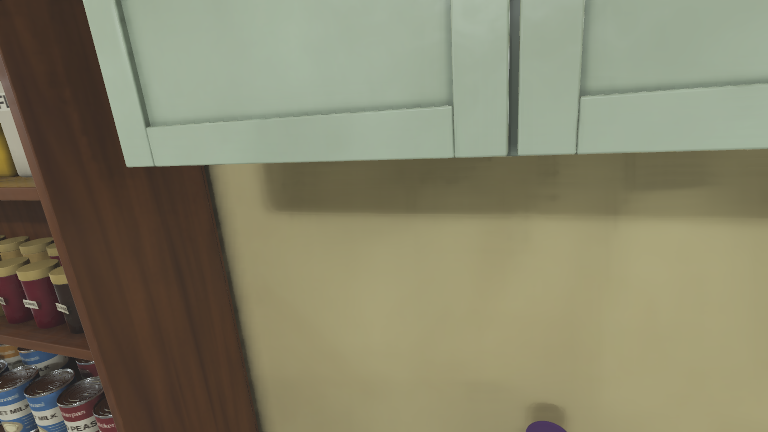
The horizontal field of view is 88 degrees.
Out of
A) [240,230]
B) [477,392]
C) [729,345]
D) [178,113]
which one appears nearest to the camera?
[178,113]

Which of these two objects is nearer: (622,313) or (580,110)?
(580,110)

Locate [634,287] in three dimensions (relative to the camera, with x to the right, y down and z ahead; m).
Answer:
(0.366, 0.105, 0.582)

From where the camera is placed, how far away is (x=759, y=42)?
0.241 meters

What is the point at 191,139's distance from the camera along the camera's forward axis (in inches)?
15.18

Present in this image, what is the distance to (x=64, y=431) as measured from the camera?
749mm

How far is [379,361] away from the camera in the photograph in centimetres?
76.7

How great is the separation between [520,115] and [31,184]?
0.617m

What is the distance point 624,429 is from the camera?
2.138ft

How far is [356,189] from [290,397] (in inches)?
20.10

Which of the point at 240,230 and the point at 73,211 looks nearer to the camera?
the point at 73,211

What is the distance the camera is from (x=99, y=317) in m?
0.561

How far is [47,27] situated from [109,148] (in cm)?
15.9

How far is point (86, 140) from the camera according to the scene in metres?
0.540

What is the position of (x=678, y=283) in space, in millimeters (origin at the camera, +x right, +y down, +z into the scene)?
(416, 95, 562)

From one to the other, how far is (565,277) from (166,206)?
2.144 feet

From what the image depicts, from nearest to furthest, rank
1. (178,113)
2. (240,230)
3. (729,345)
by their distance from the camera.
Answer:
(178,113) < (729,345) < (240,230)

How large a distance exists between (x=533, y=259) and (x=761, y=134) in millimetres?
386

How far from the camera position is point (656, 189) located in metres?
0.536

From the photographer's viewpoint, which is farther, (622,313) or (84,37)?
(622,313)

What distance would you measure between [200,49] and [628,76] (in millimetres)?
349

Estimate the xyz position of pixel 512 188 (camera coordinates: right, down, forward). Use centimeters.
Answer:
(19.2, -4.1, 59.4)

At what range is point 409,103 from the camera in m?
0.317
